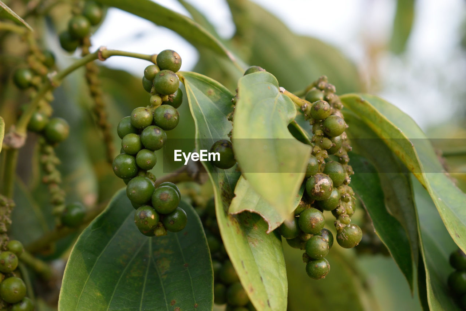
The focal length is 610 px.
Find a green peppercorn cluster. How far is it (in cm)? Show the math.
Position in the image: (324, 184)
Opposite edges: (319, 278), (326, 79)
Size in pixels = √((326 − 319)² + (278 − 79)²) = 199 px
Real size ≈ 4.0 cm
Depth = focal length × real size ÷ size in pixels = 610 × 4.0 ÷ 199 = 12.3 cm
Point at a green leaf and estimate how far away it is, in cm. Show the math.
Position in the image: (268, 141)
Opposite edges: (253, 74), (286, 216)
Size in pixels = √((286 − 253)² + (216 − 74)²) = 146 px
Real size ≈ 2.5 cm
Depth = focal length × real size ÷ size in pixels = 610 × 2.5 ÷ 146 = 10.4 cm
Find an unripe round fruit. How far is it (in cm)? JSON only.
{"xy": [146, 220], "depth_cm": 11.7}
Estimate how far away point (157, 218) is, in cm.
11.9
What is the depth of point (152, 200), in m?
0.119
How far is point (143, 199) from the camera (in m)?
0.119
